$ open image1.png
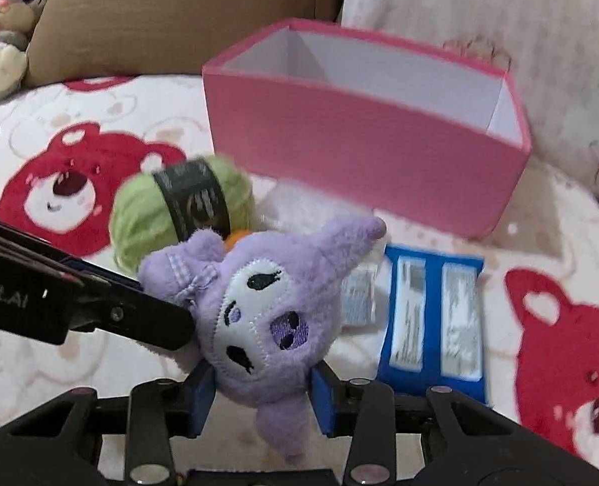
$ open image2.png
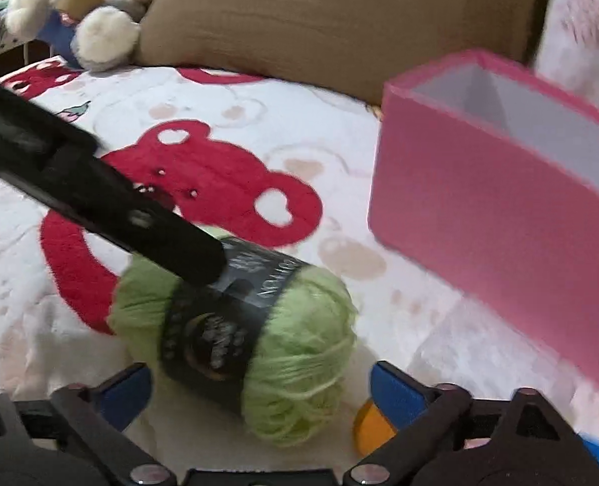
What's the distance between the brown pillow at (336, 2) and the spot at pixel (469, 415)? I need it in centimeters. 43.7
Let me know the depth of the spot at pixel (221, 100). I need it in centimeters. 43.2
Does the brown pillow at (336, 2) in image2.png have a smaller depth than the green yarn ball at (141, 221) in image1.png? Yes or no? No.
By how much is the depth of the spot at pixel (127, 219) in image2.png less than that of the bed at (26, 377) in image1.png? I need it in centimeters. 9.8
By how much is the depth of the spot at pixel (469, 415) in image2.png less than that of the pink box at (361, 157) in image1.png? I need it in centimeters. 22.8
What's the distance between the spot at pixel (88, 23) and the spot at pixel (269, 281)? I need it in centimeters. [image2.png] 65.7
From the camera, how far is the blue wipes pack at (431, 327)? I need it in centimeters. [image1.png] 23.6
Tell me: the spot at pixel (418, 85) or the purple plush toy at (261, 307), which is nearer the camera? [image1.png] purple plush toy at (261, 307)
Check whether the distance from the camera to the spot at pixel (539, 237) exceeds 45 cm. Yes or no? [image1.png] No.
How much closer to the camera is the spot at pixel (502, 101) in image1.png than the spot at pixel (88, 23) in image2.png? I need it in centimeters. 14.3
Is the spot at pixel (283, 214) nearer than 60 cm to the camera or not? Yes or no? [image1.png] Yes.
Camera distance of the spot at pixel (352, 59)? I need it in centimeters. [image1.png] 43.1
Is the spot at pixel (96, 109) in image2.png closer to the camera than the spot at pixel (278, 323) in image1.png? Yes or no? No.
